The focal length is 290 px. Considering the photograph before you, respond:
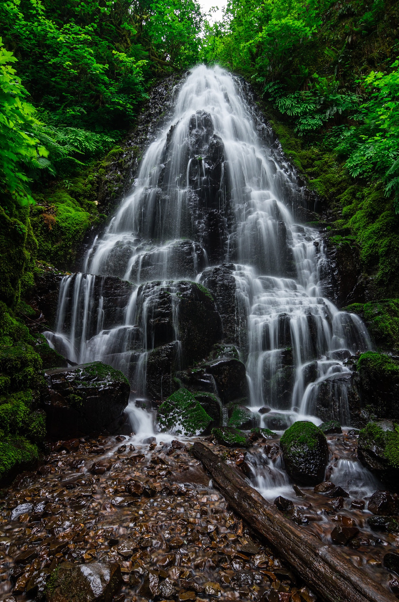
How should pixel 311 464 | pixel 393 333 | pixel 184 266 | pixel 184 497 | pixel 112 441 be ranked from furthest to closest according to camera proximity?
pixel 184 266, pixel 393 333, pixel 112 441, pixel 311 464, pixel 184 497

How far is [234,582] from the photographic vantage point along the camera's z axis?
7.79 feet

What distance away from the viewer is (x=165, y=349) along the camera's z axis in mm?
7266

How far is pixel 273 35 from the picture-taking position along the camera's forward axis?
51.0 ft

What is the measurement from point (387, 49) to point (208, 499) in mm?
18677

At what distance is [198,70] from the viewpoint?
21329 mm

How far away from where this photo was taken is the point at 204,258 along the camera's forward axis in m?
11.5

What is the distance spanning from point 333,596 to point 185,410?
12.4 ft

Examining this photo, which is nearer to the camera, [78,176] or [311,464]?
[311,464]

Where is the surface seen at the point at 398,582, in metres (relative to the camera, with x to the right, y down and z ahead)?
(1.75, 2.48, 2.51)

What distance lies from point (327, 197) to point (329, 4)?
12543 mm

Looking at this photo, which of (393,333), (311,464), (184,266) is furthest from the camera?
(184,266)

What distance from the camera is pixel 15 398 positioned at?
4.18m

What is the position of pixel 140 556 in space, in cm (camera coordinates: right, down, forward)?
(-54, 231, 251)

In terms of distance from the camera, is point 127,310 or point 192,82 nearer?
point 127,310

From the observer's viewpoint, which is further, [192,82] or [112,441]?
[192,82]

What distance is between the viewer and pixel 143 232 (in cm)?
1291

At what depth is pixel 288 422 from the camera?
20.4 feet

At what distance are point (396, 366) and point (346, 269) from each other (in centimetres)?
478

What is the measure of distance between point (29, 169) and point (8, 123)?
30.7ft

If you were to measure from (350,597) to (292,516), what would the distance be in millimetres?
1203

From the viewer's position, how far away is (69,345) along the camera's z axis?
788 cm

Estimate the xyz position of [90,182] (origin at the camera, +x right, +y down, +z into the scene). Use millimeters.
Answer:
(-5214, -5629, 13589)
